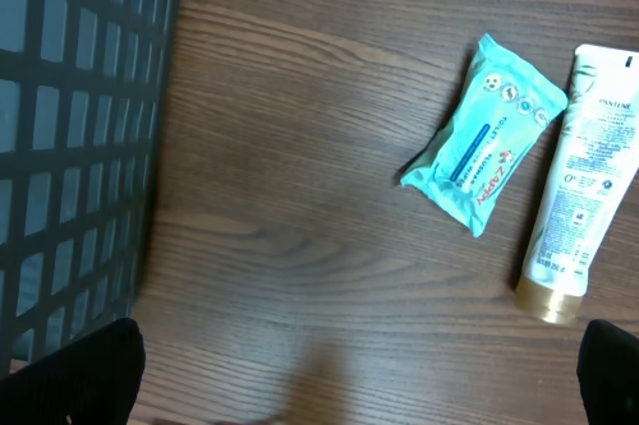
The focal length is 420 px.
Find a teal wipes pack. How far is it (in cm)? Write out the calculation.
Pixel: (513, 101)
Edges: (436, 204), (529, 63)
Size in pixels = sqrt((529 - 436)**2 + (204 - 63)**2) = 169 px
Physical size ~ 12.5 cm
Distance from the camera = focal length * physical size / size in pixels = 420 * 12.5 / 169 = 31.1 cm
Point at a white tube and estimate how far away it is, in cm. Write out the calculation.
Pixel: (626, 82)
Edges: (518, 306), (637, 53)
Size in pixels = sqrt((637 - 518)**2 + (306 - 53)**2) = 280 px
Physical size ~ 21.7 cm
Distance from the camera = focal length * physical size / size in pixels = 420 * 21.7 / 280 = 32.5 cm
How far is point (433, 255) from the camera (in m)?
0.35
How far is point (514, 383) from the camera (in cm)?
37.1
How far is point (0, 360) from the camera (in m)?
0.17
